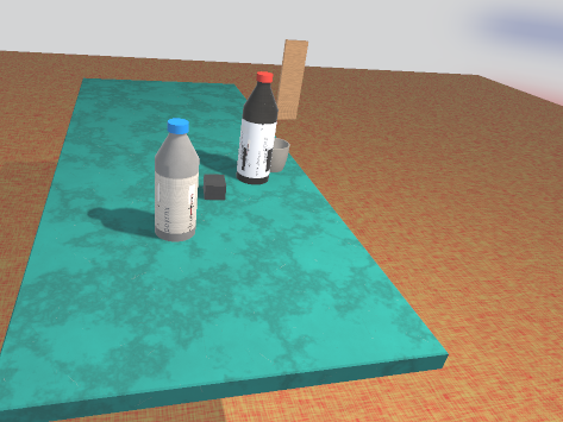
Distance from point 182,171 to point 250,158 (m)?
0.256 m

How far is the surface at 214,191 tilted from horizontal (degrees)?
88°

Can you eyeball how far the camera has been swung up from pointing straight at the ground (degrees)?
61°

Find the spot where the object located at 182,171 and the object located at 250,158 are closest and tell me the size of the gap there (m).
0.193 m

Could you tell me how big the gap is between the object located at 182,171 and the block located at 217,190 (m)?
0.084 m

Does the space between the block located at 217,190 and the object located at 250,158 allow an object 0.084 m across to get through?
no

